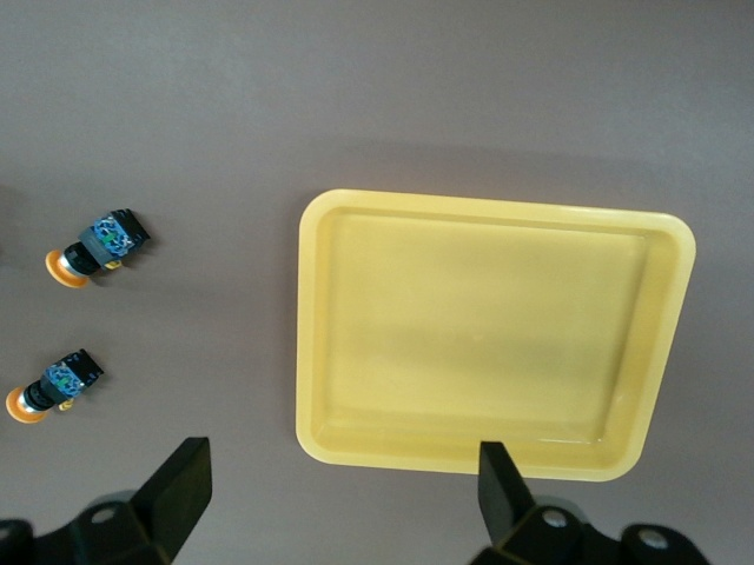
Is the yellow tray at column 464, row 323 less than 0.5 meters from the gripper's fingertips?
Yes.
